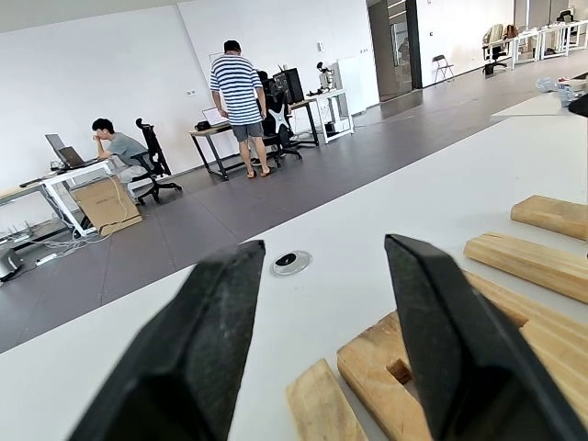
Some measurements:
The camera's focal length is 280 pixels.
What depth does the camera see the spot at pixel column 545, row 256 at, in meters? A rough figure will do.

The depth is 0.24 meters.

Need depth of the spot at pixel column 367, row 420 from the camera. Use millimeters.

It's about 178 millimeters away.

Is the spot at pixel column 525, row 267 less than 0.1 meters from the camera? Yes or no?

no

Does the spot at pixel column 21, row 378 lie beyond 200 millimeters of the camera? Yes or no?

yes

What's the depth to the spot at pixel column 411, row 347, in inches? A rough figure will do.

Somewhere near 3 inches.

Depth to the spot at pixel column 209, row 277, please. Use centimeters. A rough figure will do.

Approximately 7 centimeters.

